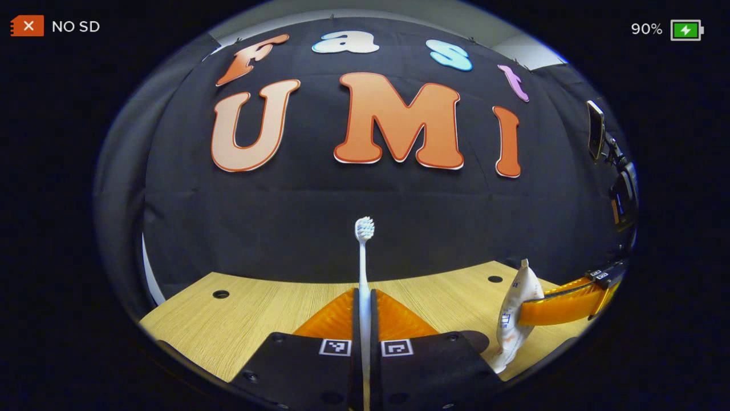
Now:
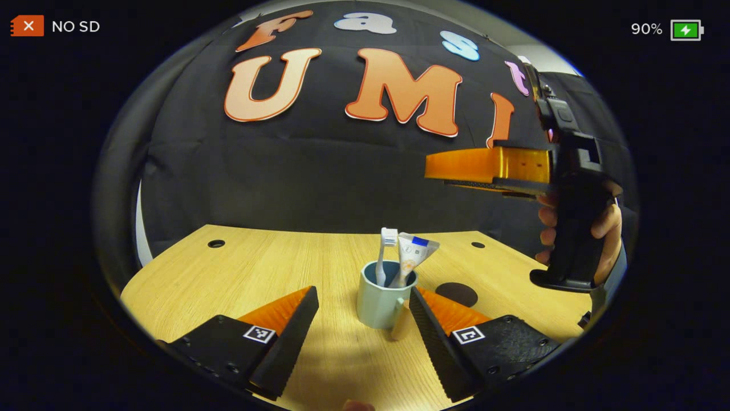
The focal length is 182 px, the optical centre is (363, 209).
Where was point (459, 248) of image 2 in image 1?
[474, 286]
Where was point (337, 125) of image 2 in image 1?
[327, 173]
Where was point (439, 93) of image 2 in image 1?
[437, 118]
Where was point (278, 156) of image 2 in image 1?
[271, 208]
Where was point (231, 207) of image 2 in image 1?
[234, 258]
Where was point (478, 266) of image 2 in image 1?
[493, 309]
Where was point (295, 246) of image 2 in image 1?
[298, 300]
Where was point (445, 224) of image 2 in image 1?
[459, 261]
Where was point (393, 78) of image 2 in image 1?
[383, 107]
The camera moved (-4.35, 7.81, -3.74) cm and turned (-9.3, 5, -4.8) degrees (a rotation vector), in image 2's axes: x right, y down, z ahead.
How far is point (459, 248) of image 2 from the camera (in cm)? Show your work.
In image 1: (474, 286)
Lens distortion: too large to triangulate
Estimated depth ≈ 54.3 cm
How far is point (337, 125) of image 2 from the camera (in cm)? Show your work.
In image 1: (327, 173)
Lens distortion: too large to triangulate
Estimated depth ≈ 46.0 cm
